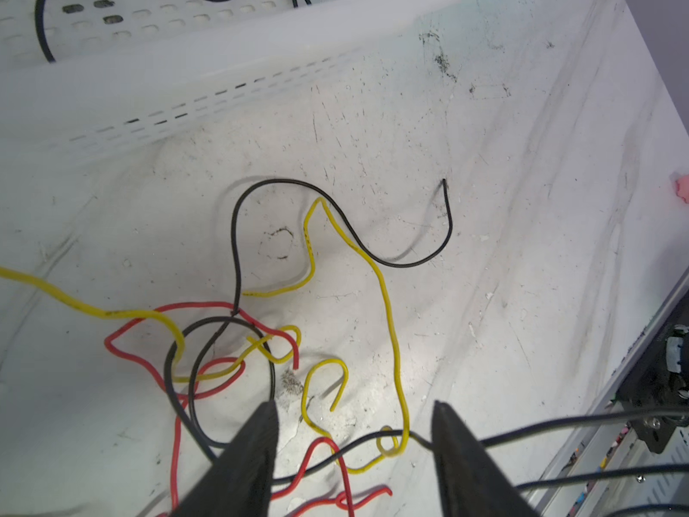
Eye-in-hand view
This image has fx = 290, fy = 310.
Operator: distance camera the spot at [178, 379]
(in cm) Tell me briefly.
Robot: Maybe 17.2 centimetres.
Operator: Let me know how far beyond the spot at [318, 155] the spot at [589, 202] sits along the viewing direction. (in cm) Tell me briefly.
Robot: Depth difference is 8.5 centimetres.
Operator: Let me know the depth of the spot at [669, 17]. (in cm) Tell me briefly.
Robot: The camera is 38.7 centimetres from the spot at [669, 17].
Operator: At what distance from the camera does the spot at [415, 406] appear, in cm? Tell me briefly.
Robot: 21.2 centimetres or so.
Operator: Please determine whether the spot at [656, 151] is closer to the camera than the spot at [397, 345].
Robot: no
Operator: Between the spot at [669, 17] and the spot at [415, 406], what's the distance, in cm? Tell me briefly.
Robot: 61.4 centimetres or so.
